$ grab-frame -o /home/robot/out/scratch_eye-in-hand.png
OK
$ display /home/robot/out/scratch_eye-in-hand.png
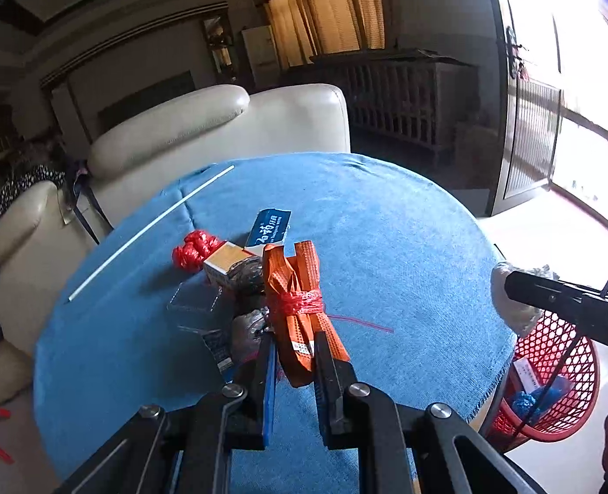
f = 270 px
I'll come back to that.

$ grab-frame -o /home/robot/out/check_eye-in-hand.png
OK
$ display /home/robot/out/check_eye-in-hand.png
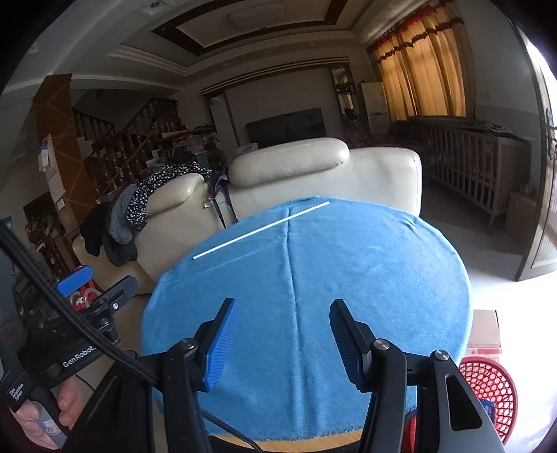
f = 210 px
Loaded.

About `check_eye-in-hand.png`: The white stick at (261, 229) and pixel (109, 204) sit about 1.044 meters from each other.
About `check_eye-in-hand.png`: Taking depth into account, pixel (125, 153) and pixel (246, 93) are 2.906 meters apart.
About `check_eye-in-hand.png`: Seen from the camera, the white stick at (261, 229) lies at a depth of 0.779 meters.
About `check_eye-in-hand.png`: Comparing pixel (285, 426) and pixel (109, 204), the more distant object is pixel (109, 204).
